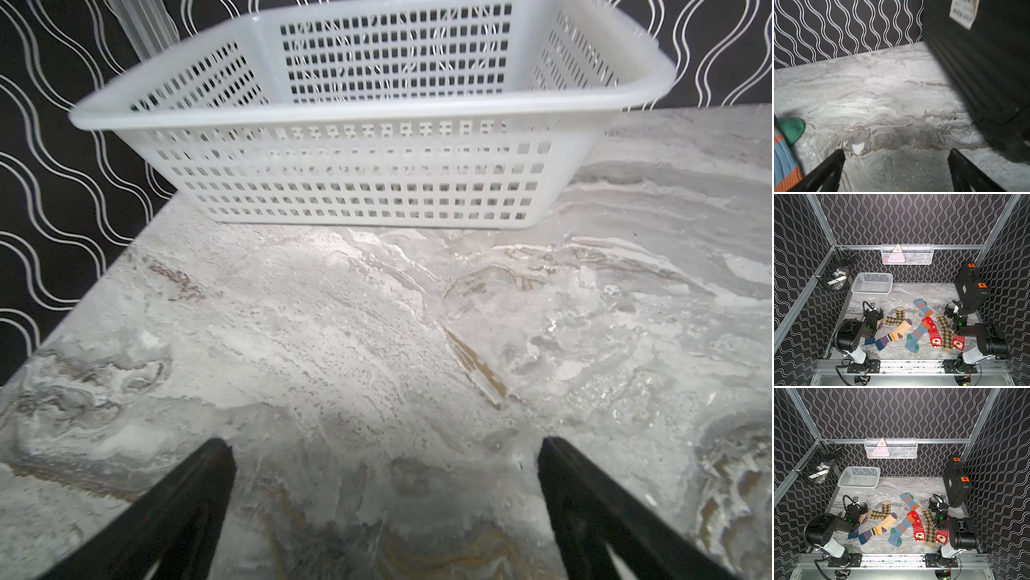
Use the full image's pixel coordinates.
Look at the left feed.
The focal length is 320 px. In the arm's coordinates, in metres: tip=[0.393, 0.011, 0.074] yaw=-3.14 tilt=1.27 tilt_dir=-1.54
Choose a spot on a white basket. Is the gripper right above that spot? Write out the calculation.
White basket: pixel (357, 115)
Where the gripper would land: (401, 514)
Error right in the image ~ -0.012 m
Error up in the image ~ 0.141 m
Image right, in the arm's axes = (cos(yaw), sin(yaw)) = (cos(-3.14), sin(-3.14)) = (-1.000, -0.002)
Image up, in the arm's axes = (-sin(yaw), cos(yaw)) = (0.002, -1.000)
Move = error right * image right + error up * image up = -0.012 * (-1.000, -0.002) + 0.141 * (0.002, -1.000) = (0.012, -0.141) m
Goal = tip + move = (0.393, 0.011) + (0.012, -0.141) = (0.405, -0.130) m
Length of the move = sqrt(0.012**2 + (-0.141)**2) = 0.142 m
Lined up (within 0.02 m)? 0.142 >= 0.02, so no
